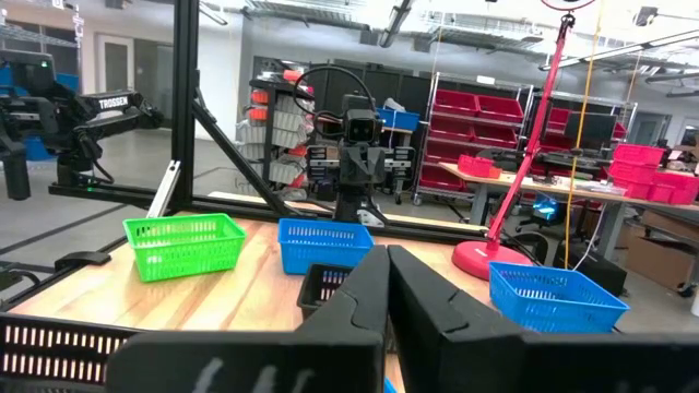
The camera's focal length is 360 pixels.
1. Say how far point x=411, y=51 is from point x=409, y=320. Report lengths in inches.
The distance is about 194.4in.
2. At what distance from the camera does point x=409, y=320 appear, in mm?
It's 78mm away.
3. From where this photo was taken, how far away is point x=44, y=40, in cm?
It's about 304.8cm away.
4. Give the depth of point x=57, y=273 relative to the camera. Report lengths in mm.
Around 455mm.
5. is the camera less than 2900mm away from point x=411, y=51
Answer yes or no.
No.
